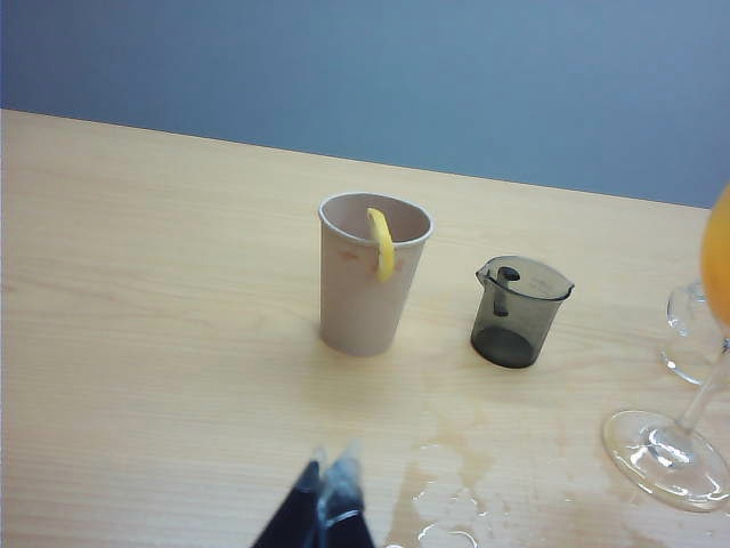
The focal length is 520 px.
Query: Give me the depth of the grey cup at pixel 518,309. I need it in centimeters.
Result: 33.9 centimeters
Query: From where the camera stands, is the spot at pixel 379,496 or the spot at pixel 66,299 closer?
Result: The spot at pixel 379,496
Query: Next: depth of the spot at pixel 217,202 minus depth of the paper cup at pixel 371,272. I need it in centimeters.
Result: 22.1 centimeters
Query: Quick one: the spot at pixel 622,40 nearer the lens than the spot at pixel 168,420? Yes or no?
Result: No
